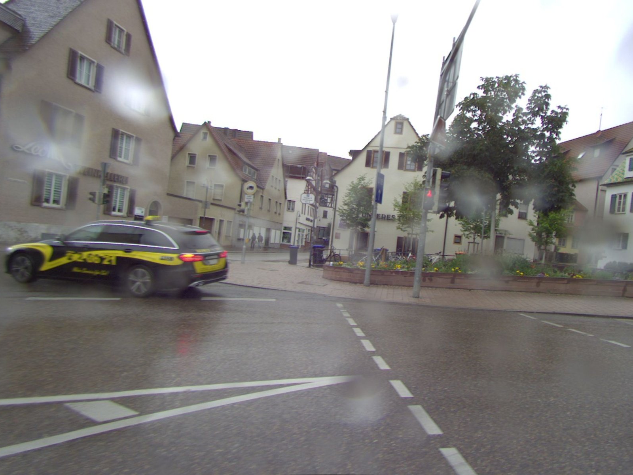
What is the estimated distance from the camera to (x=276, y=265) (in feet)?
54.1

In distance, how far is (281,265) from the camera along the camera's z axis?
1671cm

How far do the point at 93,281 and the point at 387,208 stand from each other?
75.2 ft

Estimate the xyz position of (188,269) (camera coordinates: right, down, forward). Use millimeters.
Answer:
(-2413, 591, 7492)

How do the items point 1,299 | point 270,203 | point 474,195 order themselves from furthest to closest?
point 270,203 > point 474,195 > point 1,299

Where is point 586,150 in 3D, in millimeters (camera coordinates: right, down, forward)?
(31042, -9641, 43493)

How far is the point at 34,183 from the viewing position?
765 inches

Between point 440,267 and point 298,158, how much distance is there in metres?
47.2

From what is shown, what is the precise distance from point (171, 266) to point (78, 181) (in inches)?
698

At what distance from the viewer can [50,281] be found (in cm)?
844

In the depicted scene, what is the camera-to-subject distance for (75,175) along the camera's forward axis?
21.4m

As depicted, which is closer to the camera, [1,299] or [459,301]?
[1,299]

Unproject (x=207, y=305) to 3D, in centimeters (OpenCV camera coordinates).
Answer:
(-211, 127, 762)

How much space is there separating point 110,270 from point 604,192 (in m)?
40.3

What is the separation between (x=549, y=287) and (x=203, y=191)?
33.4m

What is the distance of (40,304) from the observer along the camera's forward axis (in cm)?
666

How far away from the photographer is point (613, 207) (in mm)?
33212

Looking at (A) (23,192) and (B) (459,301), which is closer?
(B) (459,301)

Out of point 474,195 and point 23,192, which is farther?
point 23,192

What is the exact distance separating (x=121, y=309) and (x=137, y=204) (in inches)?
836

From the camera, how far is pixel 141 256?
7.77 metres

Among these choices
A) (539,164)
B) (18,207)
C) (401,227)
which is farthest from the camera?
(401,227)

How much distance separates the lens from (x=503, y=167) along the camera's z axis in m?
14.1
